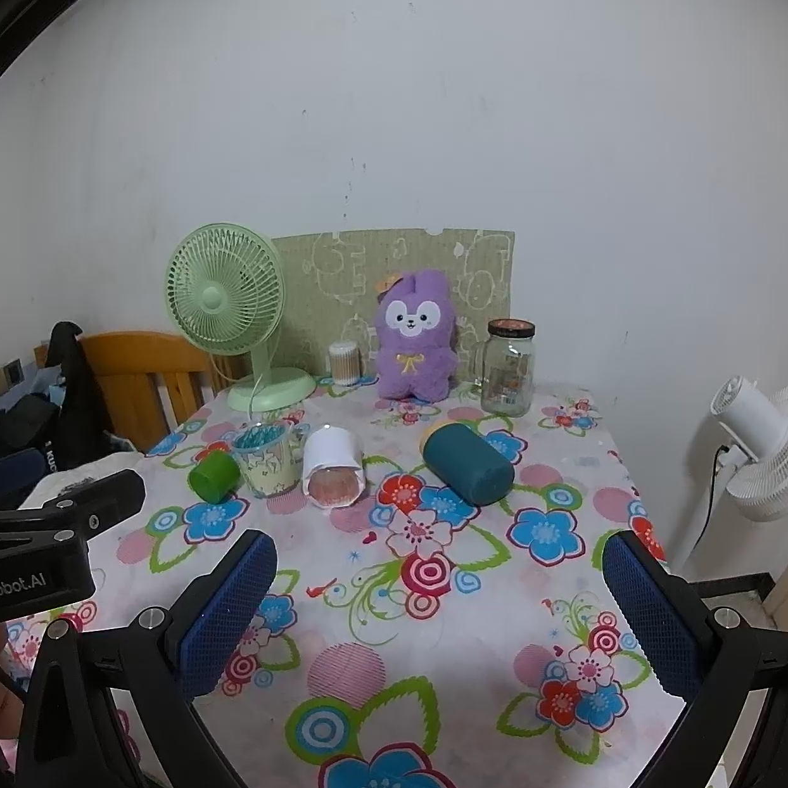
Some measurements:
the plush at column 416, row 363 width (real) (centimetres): 12.5
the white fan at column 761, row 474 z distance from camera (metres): 0.528
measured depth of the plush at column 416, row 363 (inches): 24.8
